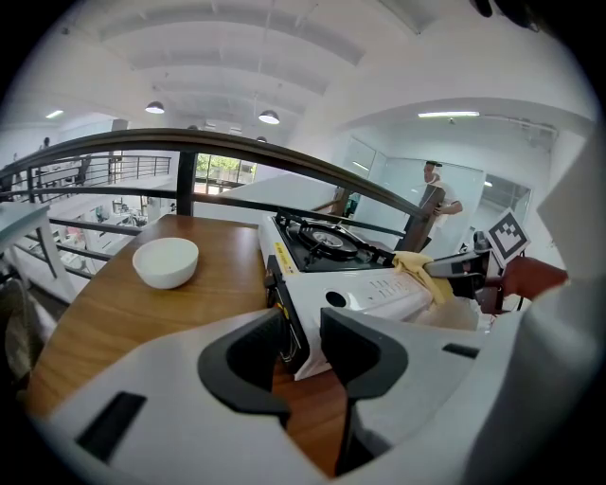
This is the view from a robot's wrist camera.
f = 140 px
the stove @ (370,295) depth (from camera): 16.2 cm
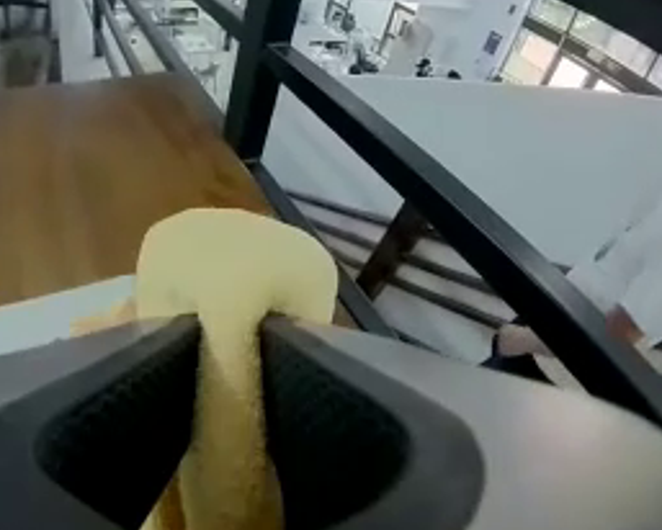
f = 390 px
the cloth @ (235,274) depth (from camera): 12.1 cm
